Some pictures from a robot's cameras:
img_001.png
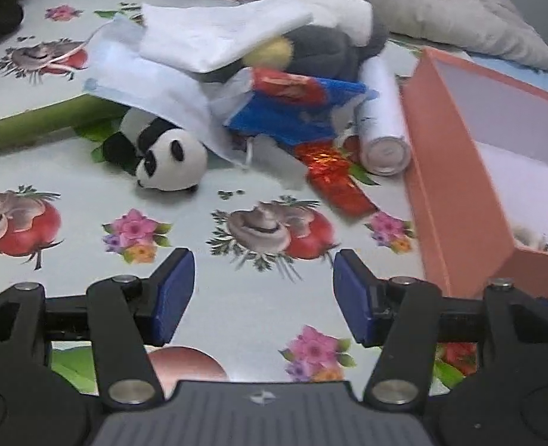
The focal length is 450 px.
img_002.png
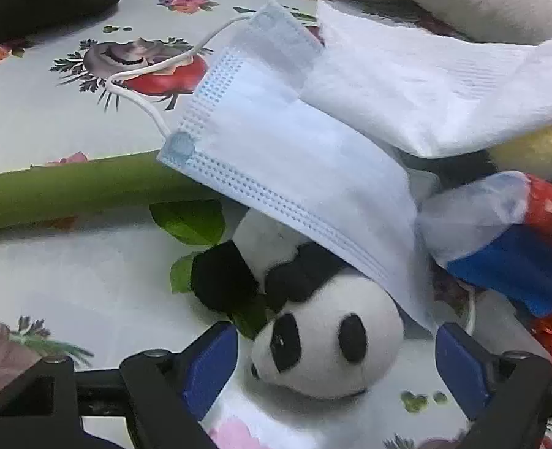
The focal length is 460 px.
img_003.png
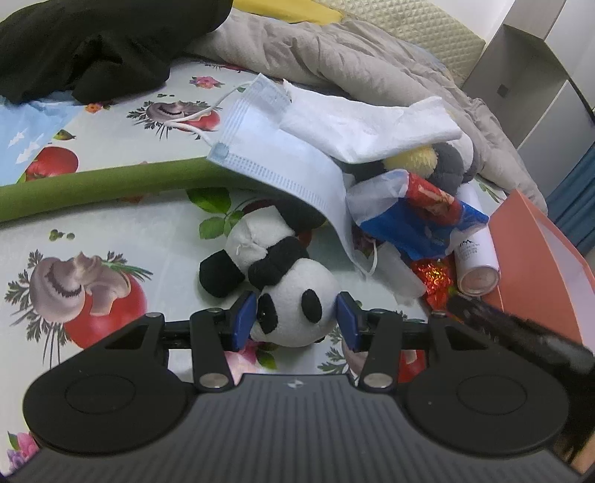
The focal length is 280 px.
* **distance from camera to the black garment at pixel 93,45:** 9 inches
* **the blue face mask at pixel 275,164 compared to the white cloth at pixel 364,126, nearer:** the blue face mask
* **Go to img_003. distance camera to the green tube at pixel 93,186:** 7 inches
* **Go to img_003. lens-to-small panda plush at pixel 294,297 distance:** 6 inches
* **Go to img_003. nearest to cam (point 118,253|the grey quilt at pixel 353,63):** point 118,253
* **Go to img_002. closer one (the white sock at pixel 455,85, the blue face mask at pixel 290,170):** the blue face mask
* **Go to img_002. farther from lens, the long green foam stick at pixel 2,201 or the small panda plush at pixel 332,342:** the long green foam stick
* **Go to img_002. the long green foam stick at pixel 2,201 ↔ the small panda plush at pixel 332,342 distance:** 7 inches
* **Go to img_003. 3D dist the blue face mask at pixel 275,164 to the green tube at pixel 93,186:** 6 inches
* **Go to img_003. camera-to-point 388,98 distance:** 20 inches
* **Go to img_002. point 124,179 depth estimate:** 9 inches
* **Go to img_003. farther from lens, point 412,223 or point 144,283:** point 412,223
